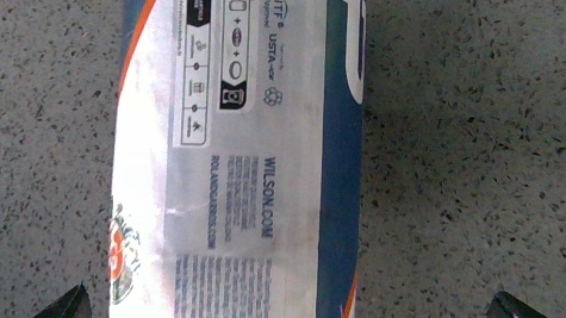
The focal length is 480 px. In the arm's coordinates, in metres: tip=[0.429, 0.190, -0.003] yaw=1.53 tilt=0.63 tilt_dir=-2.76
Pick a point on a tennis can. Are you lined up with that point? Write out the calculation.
Tennis can: pixel (240, 203)
Going straight down, the gripper lands at: (280, 298)
Offset right in the image ≈ -0.008 m
Offset up in the image ≈ 0.021 m
Image right, in the arm's axes = (cos(yaw), sin(yaw)) = (cos(1.53), sin(1.53)) = (0.041, 0.999)
Image up, in the arm's axes = (-sin(yaw), cos(yaw)) = (-0.999, 0.041)
Move = offset right × image right + offset up × image up = -0.008 × (0.041, 0.999) + 0.021 × (-0.999, 0.041) = (-0.021, -0.007) m
Target = tip + move = (0.429, 0.190) + (-0.021, -0.007) = (0.408, 0.183) m
Distance to move = √((-0.021)² + (-0.007)²) = 0.022 m
Lined up (within 0.02 m)? 0.022 ≥ 0.02, so no
